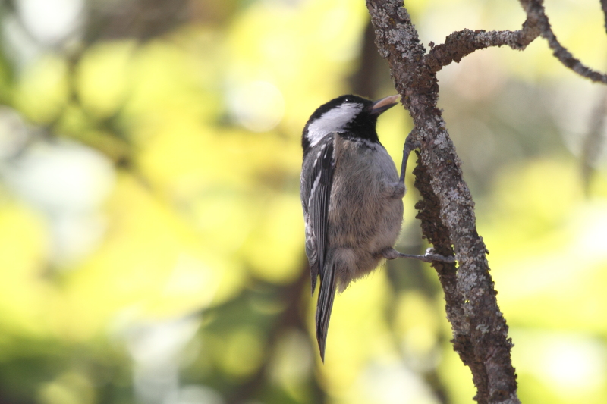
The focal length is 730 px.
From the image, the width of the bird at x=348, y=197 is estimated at 35 millimeters.
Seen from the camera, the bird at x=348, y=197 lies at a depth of 254 millimeters.
